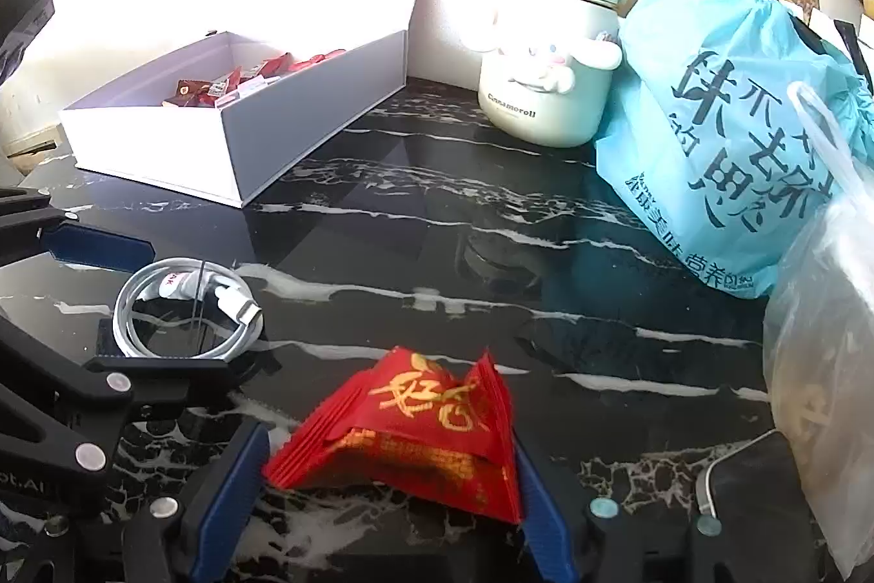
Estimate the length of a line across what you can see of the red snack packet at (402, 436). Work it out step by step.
Real size ~ 3.8 cm
Edge pixels: (394, 488), (415, 352)
Apparent size = sqrt((415 - 394)**2 + (488 - 352)**2) = 138 px
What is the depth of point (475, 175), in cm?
22.6
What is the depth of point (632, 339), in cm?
15.1
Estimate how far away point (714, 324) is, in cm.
15.6
